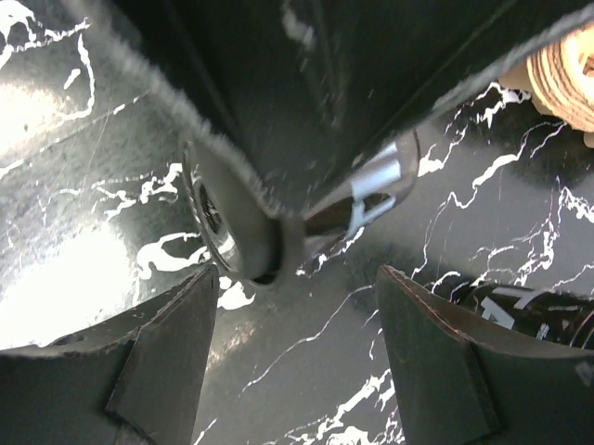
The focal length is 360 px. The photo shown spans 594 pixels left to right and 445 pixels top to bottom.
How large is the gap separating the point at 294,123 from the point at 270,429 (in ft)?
0.721

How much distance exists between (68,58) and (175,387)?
17.1 centimetres

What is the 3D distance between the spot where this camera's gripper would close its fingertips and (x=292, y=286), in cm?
8.1

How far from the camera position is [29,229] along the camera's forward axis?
0.178 metres

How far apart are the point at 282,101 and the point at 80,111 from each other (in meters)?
0.161

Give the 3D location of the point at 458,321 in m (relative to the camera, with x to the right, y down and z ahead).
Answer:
(0.038, 0.023, 0.088)

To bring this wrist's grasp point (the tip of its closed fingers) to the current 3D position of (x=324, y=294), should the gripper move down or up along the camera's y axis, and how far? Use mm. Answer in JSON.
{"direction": "down", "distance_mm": 25}

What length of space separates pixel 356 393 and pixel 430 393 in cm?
18.0

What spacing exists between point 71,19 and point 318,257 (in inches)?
7.21

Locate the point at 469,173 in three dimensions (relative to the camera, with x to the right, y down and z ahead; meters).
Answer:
(0.126, -0.039, 0.269)

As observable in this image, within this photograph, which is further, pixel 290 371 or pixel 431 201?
pixel 431 201

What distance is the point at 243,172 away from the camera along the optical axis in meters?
0.085

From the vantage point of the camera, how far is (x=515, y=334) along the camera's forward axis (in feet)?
0.262

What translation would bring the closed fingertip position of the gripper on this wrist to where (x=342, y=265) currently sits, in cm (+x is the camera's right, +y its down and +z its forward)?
(2.9, 0.6, 9.0)

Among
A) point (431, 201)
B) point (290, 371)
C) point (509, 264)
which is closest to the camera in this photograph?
point (290, 371)

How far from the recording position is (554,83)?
0.219 m

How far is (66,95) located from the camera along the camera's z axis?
179mm

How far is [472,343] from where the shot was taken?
0.072 metres

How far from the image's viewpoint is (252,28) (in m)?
0.053

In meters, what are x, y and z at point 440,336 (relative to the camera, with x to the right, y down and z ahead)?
(0.031, 0.025, 0.082)

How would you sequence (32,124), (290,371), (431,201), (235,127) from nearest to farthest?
1. (235,127)
2. (32,124)
3. (290,371)
4. (431,201)

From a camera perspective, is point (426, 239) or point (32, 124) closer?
point (32, 124)

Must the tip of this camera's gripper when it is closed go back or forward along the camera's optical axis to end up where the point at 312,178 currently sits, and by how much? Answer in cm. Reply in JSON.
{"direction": "back", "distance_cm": 6.1}

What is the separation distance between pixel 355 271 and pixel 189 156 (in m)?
0.127

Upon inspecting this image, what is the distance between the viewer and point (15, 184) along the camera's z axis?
17.5cm

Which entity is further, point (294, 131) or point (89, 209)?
point (89, 209)

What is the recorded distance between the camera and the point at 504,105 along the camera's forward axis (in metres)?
0.276
